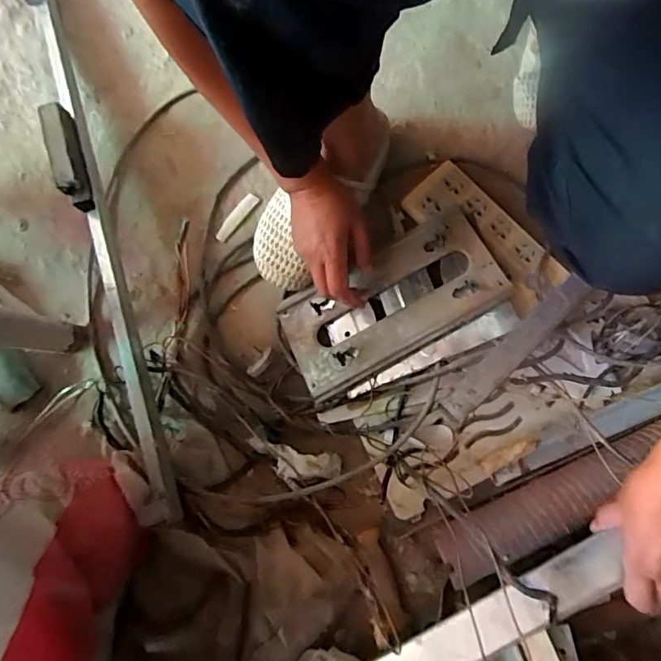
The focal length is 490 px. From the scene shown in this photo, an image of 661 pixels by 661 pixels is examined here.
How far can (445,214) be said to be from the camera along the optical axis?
1.933ft

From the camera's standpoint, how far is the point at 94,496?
0.548 meters

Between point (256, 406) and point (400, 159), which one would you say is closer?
point (256, 406)

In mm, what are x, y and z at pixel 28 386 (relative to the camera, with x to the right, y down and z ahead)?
(-334, 59, 634)

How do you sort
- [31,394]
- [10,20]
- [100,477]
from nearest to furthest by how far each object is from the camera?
[100,477] < [31,394] < [10,20]

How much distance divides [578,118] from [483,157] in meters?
0.299

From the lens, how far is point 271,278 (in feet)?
2.008

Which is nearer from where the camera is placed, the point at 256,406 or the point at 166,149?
the point at 256,406

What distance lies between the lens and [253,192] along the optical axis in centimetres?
67.1

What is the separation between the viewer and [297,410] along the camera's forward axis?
59.7 cm

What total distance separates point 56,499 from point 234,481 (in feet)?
0.548

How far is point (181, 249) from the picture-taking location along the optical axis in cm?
63.2

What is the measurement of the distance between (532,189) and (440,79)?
1.092ft

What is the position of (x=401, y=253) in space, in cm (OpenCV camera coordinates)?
(9.1, -9.6, 59.1)

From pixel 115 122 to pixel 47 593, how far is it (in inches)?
22.15

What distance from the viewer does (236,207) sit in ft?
2.198

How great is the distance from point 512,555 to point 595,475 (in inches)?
4.74

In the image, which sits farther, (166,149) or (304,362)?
(166,149)

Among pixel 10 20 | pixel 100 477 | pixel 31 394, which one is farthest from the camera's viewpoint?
pixel 10 20

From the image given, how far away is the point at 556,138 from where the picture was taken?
0.380 meters

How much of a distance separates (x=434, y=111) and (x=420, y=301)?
290 mm

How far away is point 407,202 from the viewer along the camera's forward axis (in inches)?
24.30

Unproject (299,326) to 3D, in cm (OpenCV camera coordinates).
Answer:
(-3.0, -0.8, 60.8)
